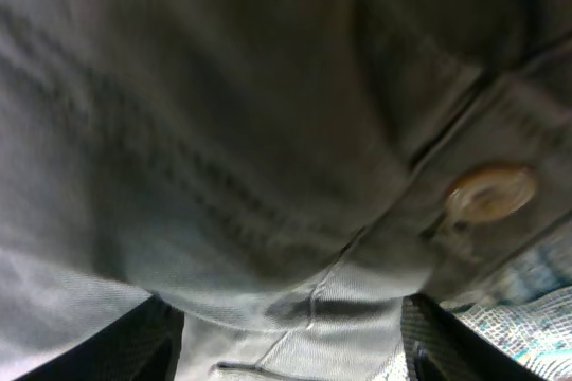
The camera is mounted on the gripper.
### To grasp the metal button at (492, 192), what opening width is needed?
0.7 inches

